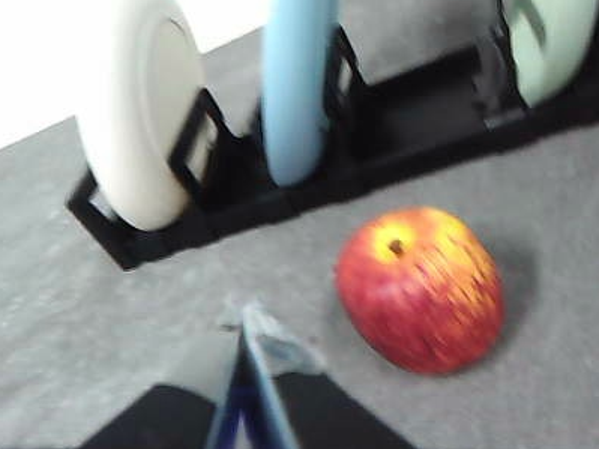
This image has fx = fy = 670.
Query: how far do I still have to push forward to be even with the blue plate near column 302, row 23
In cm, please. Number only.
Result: 25.7
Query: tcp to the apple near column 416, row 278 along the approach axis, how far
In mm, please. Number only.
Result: 142
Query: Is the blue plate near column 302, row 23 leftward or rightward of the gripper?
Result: right
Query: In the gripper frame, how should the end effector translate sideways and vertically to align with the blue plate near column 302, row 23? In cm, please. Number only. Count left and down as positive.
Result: [-3.3, -2.4]
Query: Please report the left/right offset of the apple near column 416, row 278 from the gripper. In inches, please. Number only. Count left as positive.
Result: -3.0
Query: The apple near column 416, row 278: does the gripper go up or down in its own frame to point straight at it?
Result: down
